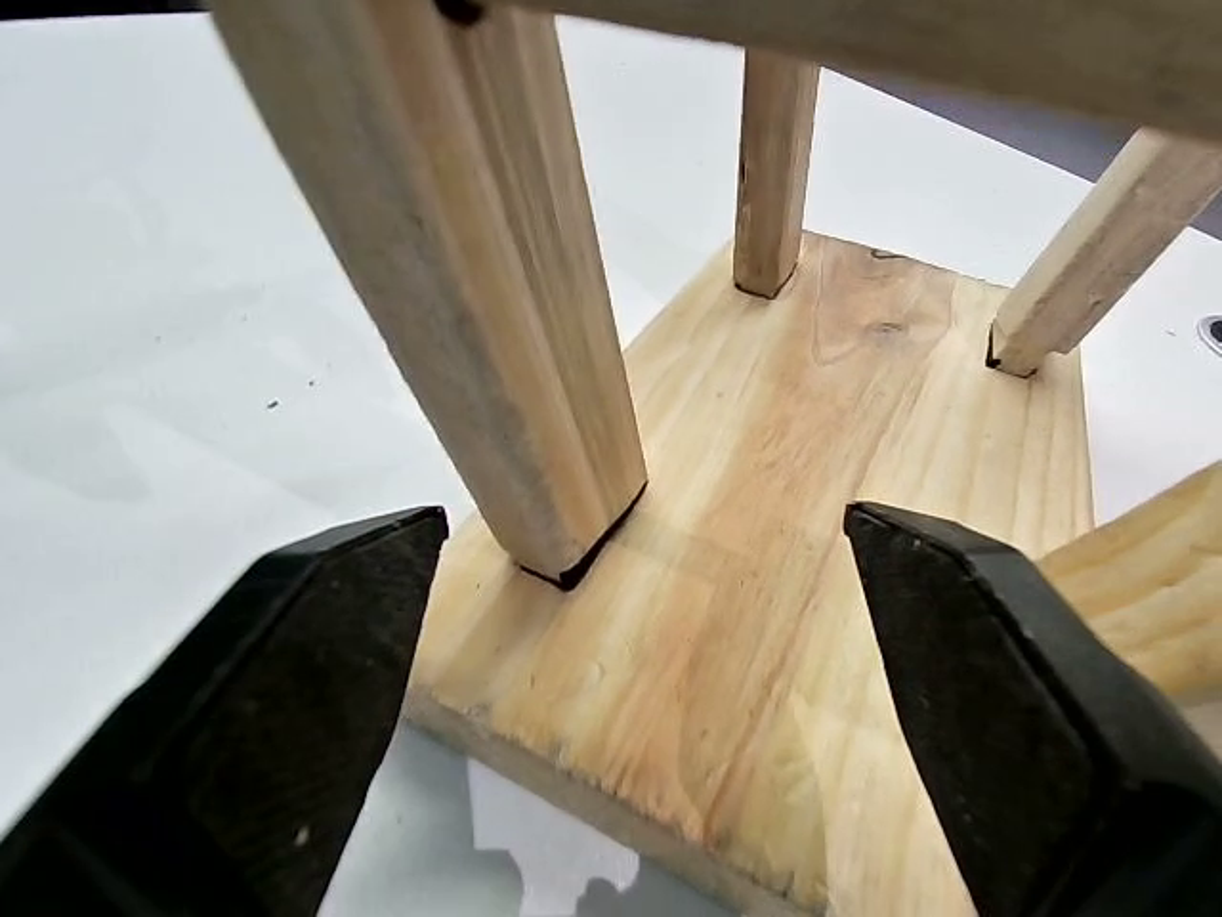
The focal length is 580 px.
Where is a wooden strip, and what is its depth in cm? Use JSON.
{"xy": [510, 402], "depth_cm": 9.1}
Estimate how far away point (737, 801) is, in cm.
10.7
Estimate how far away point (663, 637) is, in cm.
12.5
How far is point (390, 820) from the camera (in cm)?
12.2
